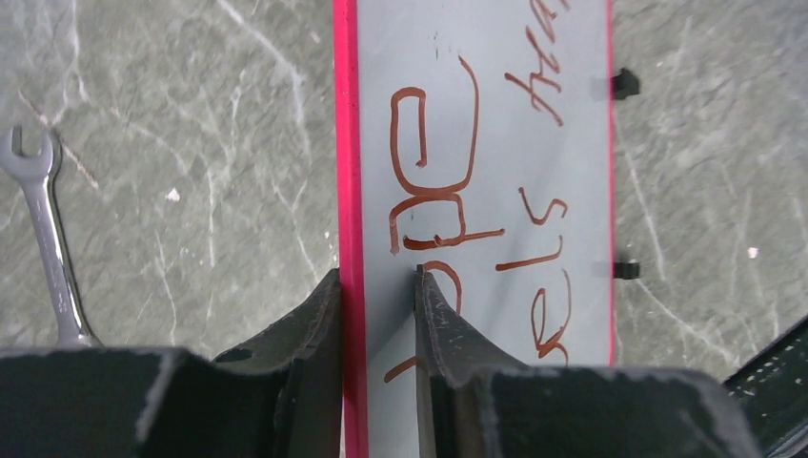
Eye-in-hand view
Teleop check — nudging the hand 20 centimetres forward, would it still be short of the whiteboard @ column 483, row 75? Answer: no
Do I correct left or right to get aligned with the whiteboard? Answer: right
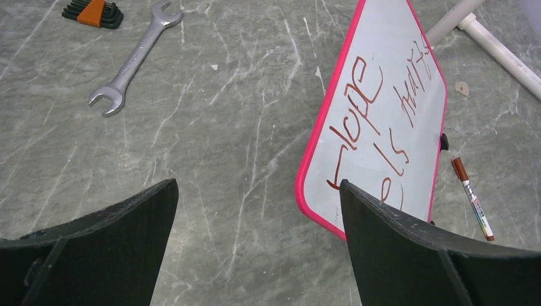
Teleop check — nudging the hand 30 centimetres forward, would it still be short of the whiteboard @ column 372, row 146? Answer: no
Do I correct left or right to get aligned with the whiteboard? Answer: right
